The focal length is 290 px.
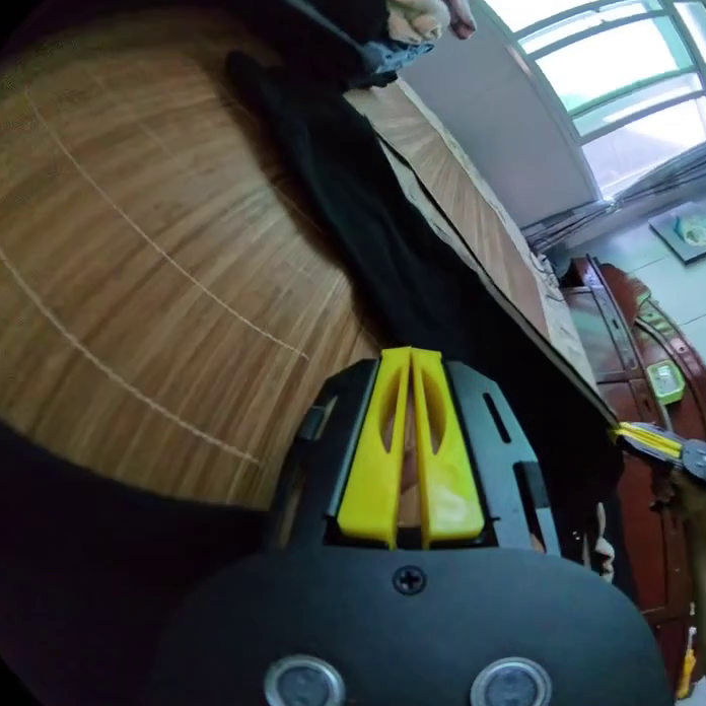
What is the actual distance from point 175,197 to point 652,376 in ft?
5.412

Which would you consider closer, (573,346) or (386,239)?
(386,239)

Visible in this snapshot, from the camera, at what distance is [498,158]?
1585mm

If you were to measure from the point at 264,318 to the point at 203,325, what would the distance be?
3.8 cm

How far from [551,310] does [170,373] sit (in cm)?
138.0

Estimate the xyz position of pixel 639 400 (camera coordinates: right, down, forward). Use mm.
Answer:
(1210, 204, 795)

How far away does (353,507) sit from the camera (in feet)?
0.213

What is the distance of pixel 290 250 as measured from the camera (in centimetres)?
20.6

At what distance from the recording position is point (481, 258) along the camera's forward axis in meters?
0.555

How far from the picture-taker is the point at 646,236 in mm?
1278

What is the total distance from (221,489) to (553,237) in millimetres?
2606

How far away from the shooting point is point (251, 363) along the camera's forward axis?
16.1 centimetres

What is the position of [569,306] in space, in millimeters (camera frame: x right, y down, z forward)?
(1270, -288, 1350)

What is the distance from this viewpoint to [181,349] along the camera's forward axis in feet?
0.452

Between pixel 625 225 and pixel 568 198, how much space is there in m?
0.578

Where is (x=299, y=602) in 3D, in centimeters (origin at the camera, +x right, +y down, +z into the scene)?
(-1.3, 4.7, 4.2)

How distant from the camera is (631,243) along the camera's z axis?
1.386 metres

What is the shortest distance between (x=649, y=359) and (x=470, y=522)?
5.570 ft

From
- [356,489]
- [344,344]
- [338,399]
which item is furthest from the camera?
[344,344]

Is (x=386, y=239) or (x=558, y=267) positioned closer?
(x=386, y=239)

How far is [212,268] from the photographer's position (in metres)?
0.162

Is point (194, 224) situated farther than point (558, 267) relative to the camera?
No

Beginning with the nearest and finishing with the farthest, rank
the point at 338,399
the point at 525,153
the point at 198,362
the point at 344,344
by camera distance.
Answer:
the point at 338,399 → the point at 198,362 → the point at 344,344 → the point at 525,153
